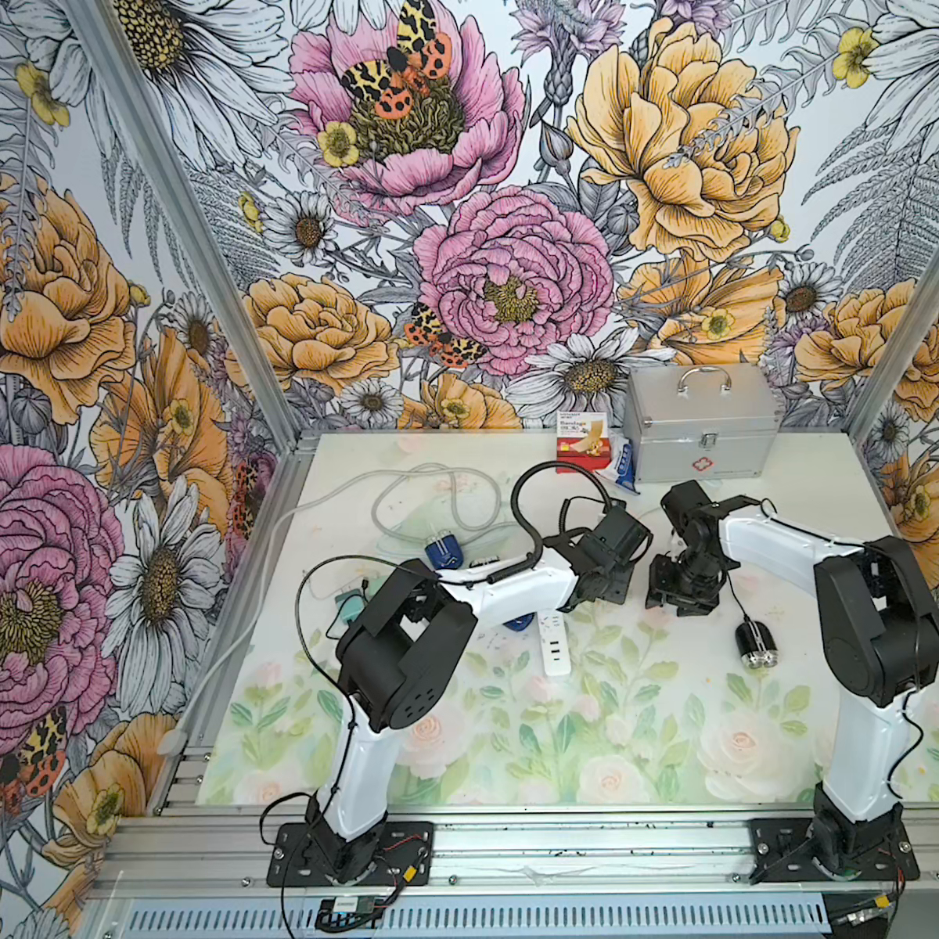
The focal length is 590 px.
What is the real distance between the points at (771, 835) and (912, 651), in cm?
38.2
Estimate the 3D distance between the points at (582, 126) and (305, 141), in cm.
39.4
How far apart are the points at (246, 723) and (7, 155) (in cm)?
74.2
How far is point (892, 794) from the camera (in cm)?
63.0
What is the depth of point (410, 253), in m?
0.970
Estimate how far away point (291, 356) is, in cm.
113.8
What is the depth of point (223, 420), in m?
1.036
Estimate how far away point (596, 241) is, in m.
0.960
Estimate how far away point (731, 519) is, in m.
0.711
